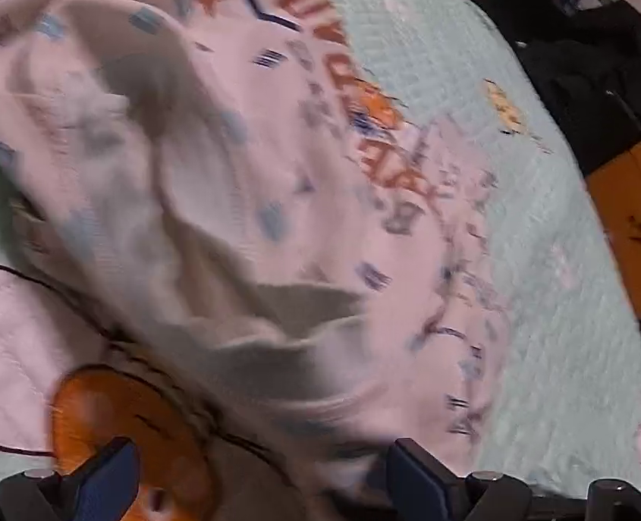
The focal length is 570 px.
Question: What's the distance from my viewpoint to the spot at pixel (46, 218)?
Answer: Approximately 7.0 in

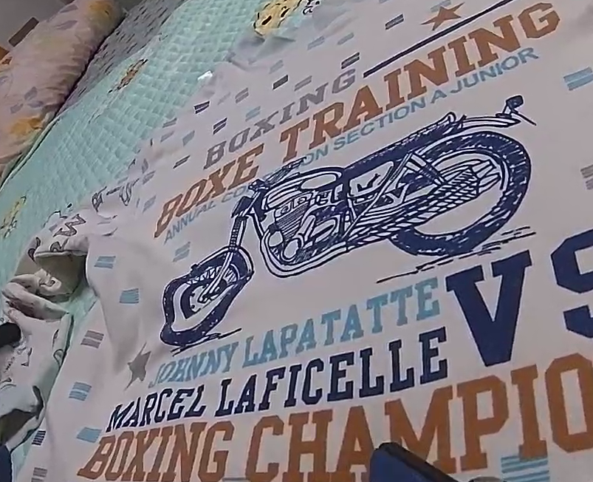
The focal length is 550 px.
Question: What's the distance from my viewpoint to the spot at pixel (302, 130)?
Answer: Approximately 11.8 in

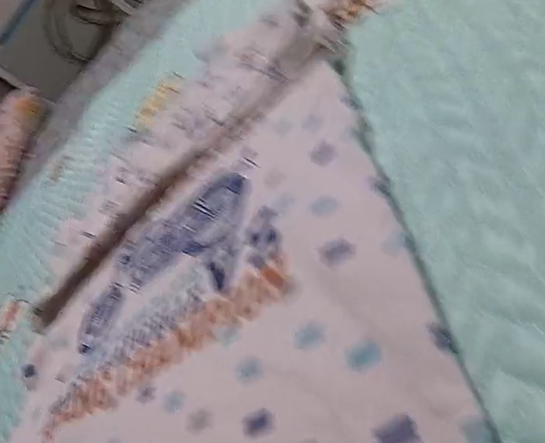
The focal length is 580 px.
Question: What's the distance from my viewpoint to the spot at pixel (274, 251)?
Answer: Approximately 11.3 in

